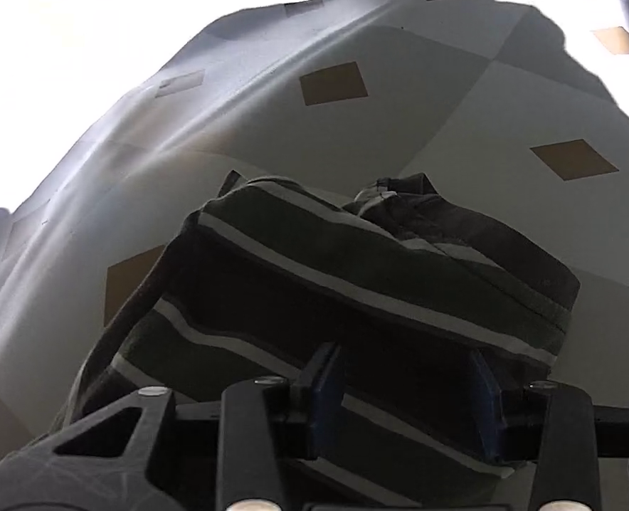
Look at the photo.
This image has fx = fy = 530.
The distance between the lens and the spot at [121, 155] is 38 cm.
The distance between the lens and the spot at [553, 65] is 37 cm.
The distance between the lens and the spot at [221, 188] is 30 cm.
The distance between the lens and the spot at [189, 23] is 53 cm.
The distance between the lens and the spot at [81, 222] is 33 cm.
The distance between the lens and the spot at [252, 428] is 8 cm.
